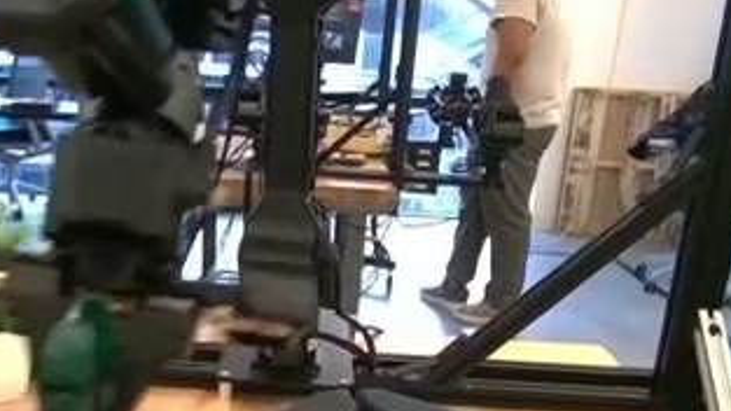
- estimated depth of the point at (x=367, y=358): 28 in
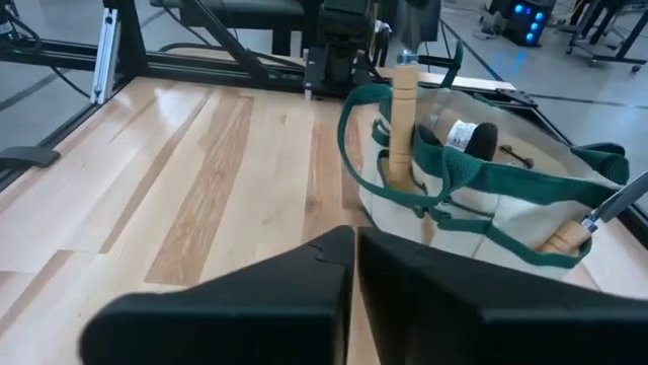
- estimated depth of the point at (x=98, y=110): 19 in
